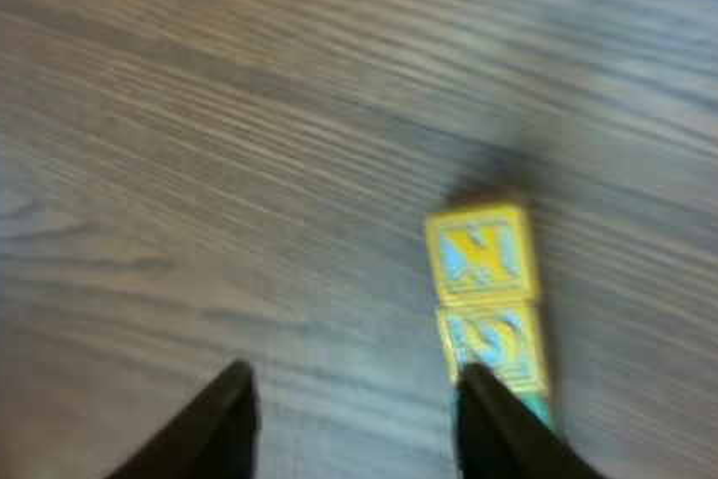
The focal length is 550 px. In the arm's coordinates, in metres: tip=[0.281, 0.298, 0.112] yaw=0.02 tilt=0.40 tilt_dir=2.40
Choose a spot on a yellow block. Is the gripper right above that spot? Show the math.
Yellow block: pixel (477, 235)
Where the gripper would land: (436, 258)
Error right in the image ≈ 0.012 m
Error up in the image ≈ 0.009 m
Image right, in the arm's axes = (cos(yaw), sin(yaw)) = (cos(0.02), sin(0.02)) = (1.000, 0.020)
Image up, in the arm's axes = (-sin(yaw), cos(yaw)) = (-0.020, 1.000)
Move = error right · image right + error up · image up = 0.012 · (1.000, 0.020) + 0.009 · (-0.020, 1.000) = (0.012, 0.009) m
Target = tip + move = (0.281, 0.298) + (0.012, 0.009) = (0.293, 0.307) m
Length of the move = √(0.012² + 0.009²) = 0.015 m
Lined up (within 0.02 m)? 0.015 < 0.02, so yes
